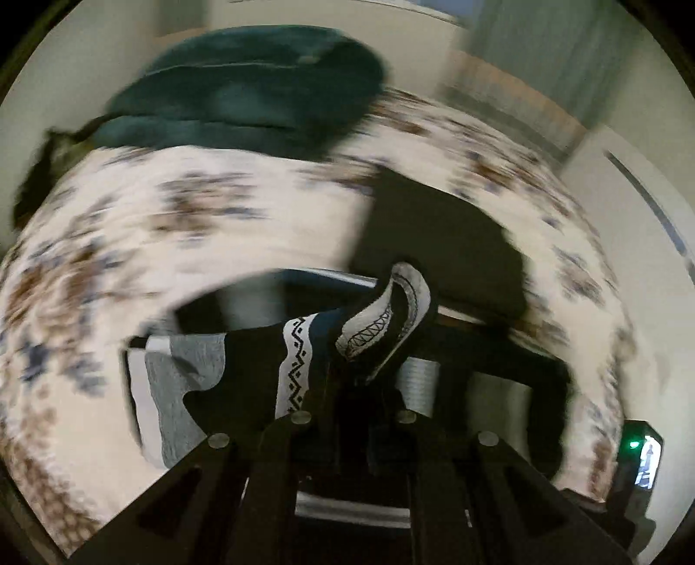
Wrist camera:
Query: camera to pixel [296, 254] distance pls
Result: 34.5 centimetres
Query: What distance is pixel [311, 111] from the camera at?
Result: 39.4 centimetres
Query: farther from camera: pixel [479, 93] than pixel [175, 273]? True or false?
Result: true
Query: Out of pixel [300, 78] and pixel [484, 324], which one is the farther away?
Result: pixel [300, 78]
